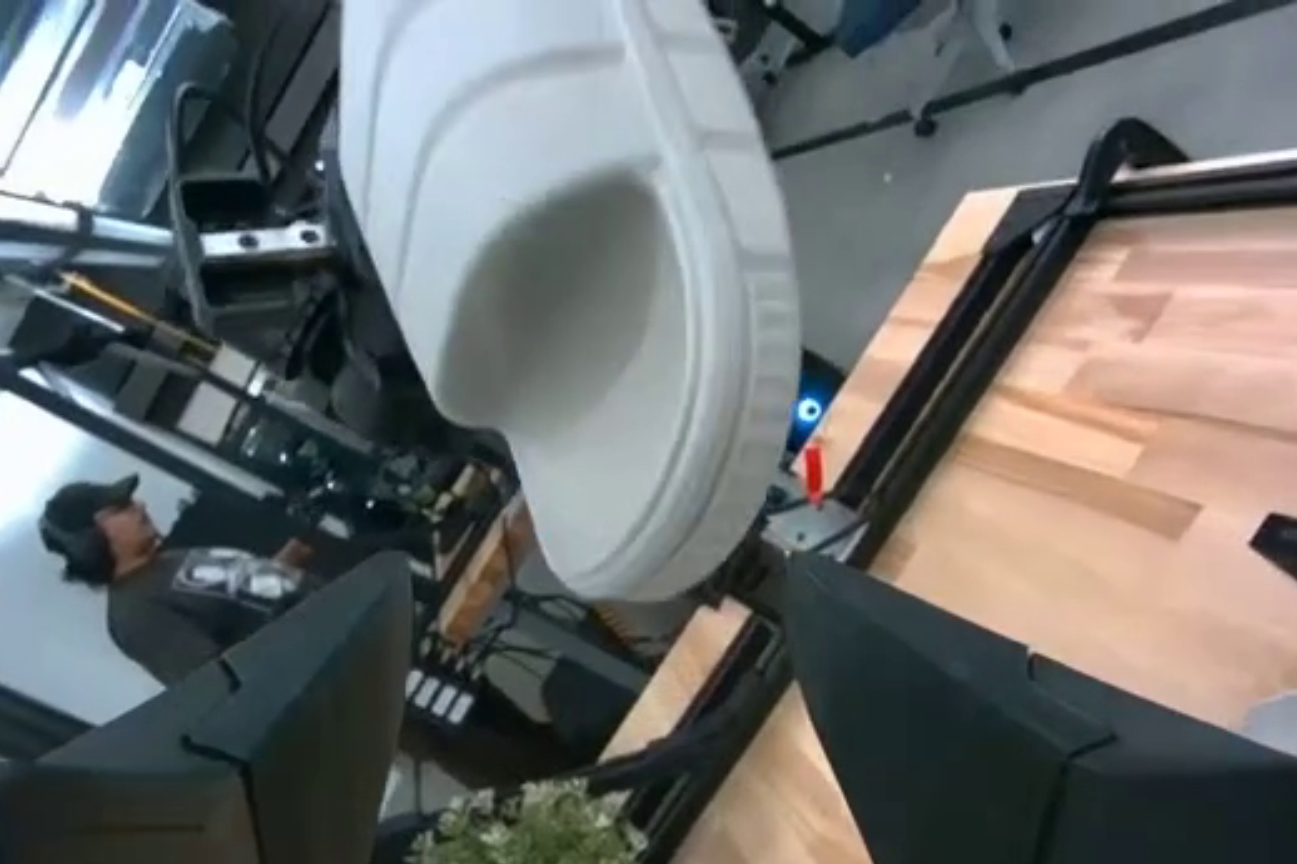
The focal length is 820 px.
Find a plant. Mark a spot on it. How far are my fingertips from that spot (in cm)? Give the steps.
Where the fingertips would meet: pixel (620, 582), depth ≈ 10.9 cm
Plant: pixel (542, 847), depth ≈ 52.2 cm
Ahead = object depth − fingertip depth = 52.2 − 10.9 = 41.3 cm
Right of the fingertips ≈ -1.0 cm
Down from the fingertips ≈ 24.2 cm
Straight-line distance = √(ahead² + right² + down²) = √(41.3² + (-1.0)² + 24.2²) = 47.9 cm
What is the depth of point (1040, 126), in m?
2.23
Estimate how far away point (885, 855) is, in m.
0.08
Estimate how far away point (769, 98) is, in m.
4.58
